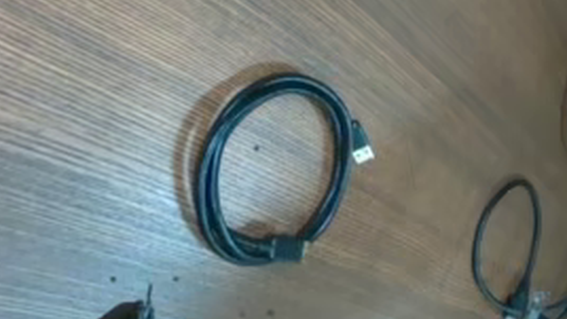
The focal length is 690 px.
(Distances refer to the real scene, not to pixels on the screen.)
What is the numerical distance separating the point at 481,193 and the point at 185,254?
29.9 cm

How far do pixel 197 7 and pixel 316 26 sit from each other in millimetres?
85

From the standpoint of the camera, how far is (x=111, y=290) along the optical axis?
348mm

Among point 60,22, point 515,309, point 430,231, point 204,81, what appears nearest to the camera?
point 60,22

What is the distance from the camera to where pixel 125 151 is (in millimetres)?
334

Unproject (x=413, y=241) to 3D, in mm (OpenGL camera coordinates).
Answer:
(100, -62, -523)

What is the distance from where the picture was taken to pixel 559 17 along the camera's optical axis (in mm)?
606

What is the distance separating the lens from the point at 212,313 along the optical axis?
39.9cm

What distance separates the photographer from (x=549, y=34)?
23.62 inches

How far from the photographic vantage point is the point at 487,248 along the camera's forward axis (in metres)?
0.606

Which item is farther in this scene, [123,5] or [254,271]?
[254,271]

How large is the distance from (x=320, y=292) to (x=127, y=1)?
0.236 m

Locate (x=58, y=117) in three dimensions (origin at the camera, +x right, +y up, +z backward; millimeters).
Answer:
(-97, 19, -307)

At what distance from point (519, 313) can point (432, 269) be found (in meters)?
0.185

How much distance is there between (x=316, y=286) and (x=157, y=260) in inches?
5.11

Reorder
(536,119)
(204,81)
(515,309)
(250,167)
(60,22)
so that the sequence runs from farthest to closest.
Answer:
(515,309) > (536,119) > (250,167) > (204,81) > (60,22)

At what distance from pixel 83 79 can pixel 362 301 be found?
0.271 m

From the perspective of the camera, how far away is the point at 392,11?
44.4 centimetres

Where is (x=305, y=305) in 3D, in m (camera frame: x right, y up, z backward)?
(0.015, -0.093, -0.453)

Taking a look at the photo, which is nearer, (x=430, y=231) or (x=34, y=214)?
(x=34, y=214)

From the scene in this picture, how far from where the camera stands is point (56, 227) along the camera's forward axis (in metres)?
0.320

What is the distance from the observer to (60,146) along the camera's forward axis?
1.021 feet

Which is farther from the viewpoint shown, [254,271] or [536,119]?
[536,119]
